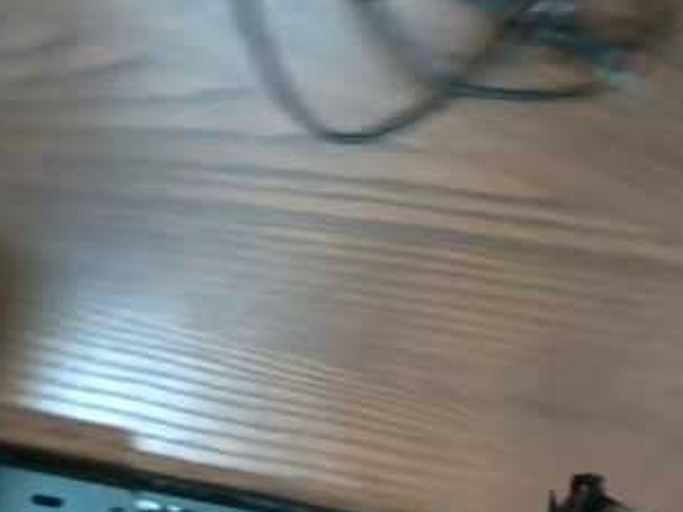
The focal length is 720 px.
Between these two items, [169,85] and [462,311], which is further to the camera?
[462,311]

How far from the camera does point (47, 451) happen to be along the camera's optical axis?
1.158 ft

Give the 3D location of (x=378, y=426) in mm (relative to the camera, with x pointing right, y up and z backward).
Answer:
(19, -95, -408)

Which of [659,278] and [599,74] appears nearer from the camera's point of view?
[599,74]

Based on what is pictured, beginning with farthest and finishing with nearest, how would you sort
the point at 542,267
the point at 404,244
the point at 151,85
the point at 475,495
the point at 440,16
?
the point at 475,495 → the point at 542,267 → the point at 404,244 → the point at 440,16 → the point at 151,85

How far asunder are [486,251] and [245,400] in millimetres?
149

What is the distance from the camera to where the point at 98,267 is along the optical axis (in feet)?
1.094

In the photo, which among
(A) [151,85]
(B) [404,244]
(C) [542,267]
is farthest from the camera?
(C) [542,267]

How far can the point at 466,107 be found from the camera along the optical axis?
366mm

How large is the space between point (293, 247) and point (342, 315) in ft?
0.155

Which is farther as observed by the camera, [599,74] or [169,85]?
[599,74]

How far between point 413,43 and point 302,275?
12.3 centimetres

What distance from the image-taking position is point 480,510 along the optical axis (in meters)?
0.448

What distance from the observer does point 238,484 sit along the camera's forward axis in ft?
1.289

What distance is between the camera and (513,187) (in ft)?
1.270

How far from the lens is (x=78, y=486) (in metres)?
0.335

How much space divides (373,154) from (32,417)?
0.709 feet

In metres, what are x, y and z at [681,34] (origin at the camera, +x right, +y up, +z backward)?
(0.166, 0.110, -0.389)

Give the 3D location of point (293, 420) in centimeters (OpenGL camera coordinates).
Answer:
(-2.7, -8.9, -39.1)

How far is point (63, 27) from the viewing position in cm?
29.7

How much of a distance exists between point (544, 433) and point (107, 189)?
28.8 cm

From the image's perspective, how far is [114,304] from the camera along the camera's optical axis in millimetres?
341

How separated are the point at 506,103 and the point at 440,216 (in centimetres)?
6.3
